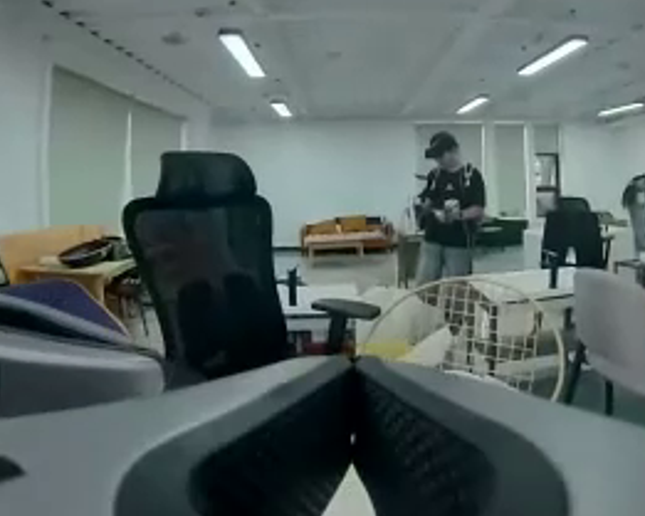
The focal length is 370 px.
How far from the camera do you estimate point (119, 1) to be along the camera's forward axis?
2502 millimetres

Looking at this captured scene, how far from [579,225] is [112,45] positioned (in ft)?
17.058

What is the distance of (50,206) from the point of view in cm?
318.0

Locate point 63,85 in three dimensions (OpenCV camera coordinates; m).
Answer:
(-2.602, -1.562, 3.054)

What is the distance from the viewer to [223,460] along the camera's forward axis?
0.073 meters

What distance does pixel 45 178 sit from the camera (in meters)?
2.937

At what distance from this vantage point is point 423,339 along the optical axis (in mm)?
2577

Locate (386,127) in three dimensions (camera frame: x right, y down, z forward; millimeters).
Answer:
(925, -1891, 5122)

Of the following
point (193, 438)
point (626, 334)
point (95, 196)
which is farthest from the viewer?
point (95, 196)

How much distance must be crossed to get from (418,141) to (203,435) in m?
5.546

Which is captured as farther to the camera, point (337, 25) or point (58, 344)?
point (337, 25)

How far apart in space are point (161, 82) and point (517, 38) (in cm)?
463.4

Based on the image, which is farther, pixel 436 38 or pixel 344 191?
pixel 344 191

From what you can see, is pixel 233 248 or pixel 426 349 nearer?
pixel 233 248

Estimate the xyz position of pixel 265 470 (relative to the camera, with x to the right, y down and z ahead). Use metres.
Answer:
(-0.013, 0.049, 0.083)

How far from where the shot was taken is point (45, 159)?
289.5 cm

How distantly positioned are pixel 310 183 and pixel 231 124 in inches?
58.12

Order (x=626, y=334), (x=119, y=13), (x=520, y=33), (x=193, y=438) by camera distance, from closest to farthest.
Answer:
(x=193, y=438)
(x=626, y=334)
(x=119, y=13)
(x=520, y=33)

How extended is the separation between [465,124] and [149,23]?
4.233 metres

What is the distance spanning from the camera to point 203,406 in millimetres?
81

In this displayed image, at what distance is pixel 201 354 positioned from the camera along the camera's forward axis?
1112 mm

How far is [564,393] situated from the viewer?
1.215 metres

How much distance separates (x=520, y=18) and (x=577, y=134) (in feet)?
9.603
